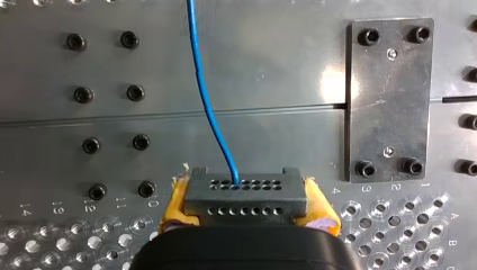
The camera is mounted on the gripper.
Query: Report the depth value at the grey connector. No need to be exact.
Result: 0.11 meters
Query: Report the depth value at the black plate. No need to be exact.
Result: 0.21 meters
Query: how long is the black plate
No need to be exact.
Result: 0.10 meters
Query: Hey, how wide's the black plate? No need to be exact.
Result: 0.05 meters
